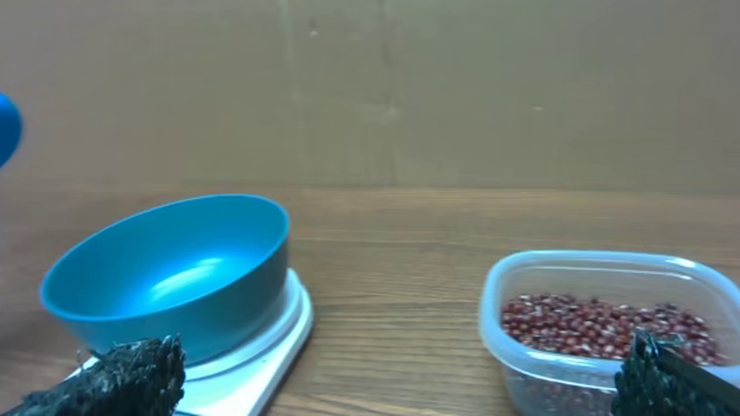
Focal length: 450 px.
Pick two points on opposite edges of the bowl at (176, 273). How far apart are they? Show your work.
Physical size ≈ 15.9 cm
Edge pixels: (43, 279), (283, 279)
Size in pixels = 283 - 43 = 240 px
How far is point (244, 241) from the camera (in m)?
0.408
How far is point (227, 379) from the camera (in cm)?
31.7
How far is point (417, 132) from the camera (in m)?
0.623
